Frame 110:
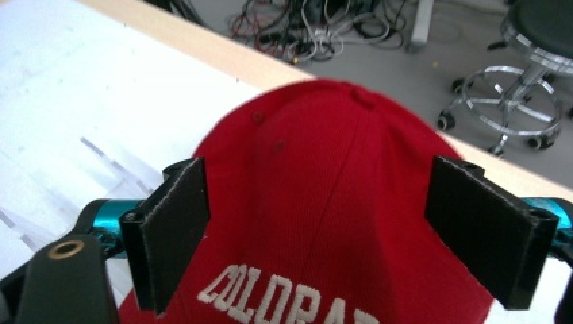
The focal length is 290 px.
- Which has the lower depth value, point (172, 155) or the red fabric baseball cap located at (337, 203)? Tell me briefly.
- The red fabric baseball cap located at (337, 203), I think.
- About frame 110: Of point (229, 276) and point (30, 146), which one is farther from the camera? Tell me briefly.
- point (30, 146)
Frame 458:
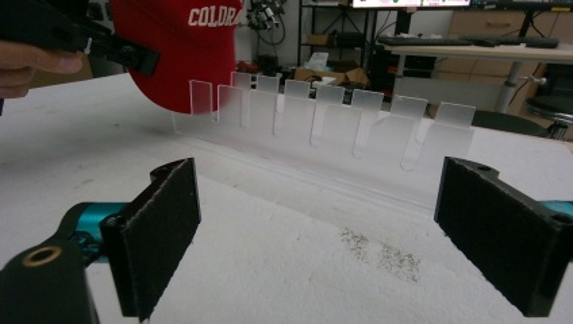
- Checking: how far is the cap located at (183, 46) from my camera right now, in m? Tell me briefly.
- Maybe 0.274m.
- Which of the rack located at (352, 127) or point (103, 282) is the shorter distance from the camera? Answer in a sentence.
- The nearer one is point (103, 282).
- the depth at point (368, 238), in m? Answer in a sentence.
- It's about 0.197m away.
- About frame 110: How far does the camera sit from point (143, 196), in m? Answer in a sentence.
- It's 0.257m away.
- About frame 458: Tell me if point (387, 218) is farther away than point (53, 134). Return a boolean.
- False
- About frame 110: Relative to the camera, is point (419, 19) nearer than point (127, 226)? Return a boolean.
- False
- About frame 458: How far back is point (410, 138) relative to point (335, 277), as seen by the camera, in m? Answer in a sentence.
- Point (410, 138) is farther by 0.047m.
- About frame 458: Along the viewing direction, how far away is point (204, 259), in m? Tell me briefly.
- Looks like 0.176m.
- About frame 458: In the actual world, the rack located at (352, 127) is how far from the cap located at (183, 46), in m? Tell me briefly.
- About 0.174m apart.
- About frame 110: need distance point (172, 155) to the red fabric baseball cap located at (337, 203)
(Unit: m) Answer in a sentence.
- That's roughly 0.209m.
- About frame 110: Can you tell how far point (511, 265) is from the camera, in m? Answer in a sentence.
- That's 0.068m.
